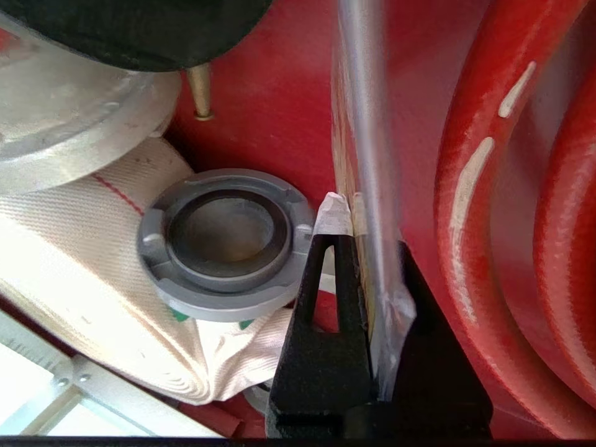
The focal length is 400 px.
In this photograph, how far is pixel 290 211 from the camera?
0.254 m

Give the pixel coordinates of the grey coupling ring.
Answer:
(225,243)

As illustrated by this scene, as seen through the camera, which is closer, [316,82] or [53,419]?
[316,82]

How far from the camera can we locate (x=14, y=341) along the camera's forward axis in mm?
367

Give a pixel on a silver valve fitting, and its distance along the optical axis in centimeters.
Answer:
[31, 118], 15.7 centimeters

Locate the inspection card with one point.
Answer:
[367,155]

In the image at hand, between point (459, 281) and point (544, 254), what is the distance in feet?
0.110

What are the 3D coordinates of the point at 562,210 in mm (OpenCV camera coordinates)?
(80, -4, 117)

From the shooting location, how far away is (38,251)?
230mm

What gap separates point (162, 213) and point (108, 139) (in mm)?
80

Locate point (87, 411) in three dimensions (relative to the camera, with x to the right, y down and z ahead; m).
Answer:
(-0.205, 0.184, 0.400)

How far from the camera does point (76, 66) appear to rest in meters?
0.155

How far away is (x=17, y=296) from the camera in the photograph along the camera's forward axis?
34.7 cm

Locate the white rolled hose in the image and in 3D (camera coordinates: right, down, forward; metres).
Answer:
(45, 248), at (-0.138, 0.014, 0.225)

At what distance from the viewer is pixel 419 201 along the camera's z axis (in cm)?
23.2

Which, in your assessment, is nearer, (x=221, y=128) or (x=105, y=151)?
(x=105, y=151)

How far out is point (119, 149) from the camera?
0.170 m

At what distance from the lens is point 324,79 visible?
0.214 metres

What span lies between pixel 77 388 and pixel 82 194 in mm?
265

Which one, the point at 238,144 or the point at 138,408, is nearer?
the point at 238,144

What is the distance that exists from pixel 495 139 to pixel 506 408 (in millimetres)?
353

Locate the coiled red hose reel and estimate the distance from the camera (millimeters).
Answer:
(573, 217), 116 millimeters
